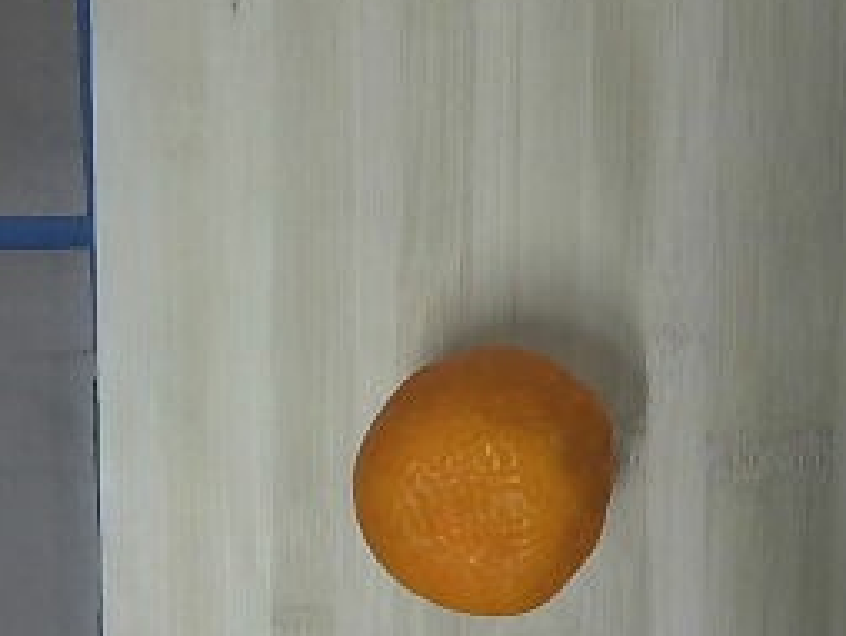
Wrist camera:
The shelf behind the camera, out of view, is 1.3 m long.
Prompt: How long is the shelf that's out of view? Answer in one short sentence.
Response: The shelf is 1.3 m long.

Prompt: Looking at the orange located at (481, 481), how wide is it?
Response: 2.7 inches

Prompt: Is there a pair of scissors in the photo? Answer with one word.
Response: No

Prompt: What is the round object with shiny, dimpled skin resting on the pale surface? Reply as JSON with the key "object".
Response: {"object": "orange"}

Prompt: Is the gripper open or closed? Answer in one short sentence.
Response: The gripper can't be seen in this photo, so there's no telling whether it is open or closed.

